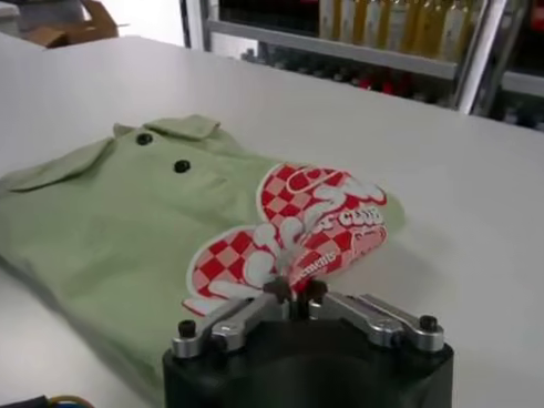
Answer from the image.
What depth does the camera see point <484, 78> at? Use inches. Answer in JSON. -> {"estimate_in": 30.1}
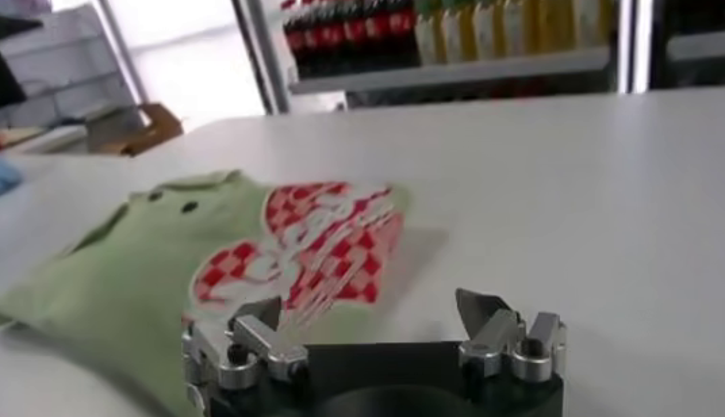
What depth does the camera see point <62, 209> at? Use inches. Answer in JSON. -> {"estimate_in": 22.3}
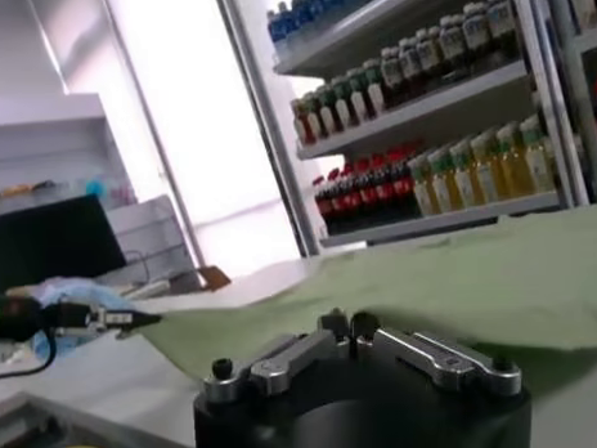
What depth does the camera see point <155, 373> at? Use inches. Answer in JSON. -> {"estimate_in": 22.4}
